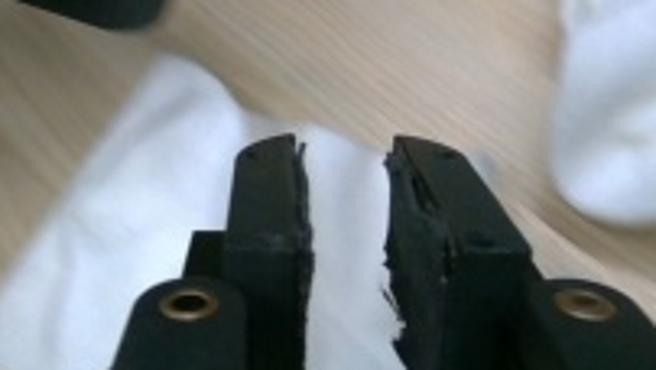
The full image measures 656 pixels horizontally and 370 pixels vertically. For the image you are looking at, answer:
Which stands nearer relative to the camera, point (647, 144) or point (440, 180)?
point (440, 180)

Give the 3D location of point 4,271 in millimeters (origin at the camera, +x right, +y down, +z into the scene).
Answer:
(-80, 21, 170)

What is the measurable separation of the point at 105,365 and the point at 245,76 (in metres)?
0.08

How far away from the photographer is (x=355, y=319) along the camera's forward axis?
149 millimetres

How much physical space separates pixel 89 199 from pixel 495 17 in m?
0.11

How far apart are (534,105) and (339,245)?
0.181 ft

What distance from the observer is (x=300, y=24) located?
189 mm

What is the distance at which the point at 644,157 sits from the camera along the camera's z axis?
0.14 m

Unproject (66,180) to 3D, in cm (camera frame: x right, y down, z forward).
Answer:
(-6.8, -0.1, 17.9)

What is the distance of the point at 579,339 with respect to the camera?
6.3 cm

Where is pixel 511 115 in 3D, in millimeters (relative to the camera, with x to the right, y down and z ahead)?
(42, -16, 164)

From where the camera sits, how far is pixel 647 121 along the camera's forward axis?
145mm

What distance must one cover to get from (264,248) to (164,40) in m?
0.14

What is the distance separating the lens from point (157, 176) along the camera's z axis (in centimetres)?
17.3

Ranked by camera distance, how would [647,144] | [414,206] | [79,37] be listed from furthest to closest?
1. [79,37]
2. [647,144]
3. [414,206]

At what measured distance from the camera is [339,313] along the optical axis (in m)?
0.15

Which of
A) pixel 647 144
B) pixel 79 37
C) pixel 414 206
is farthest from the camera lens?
pixel 79 37

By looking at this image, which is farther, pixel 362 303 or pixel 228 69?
pixel 228 69

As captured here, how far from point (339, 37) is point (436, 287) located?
122 millimetres

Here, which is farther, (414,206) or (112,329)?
(112,329)

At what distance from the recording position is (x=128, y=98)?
188mm

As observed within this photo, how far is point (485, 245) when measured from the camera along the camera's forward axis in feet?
0.23

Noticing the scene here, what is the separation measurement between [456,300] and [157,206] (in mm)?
113
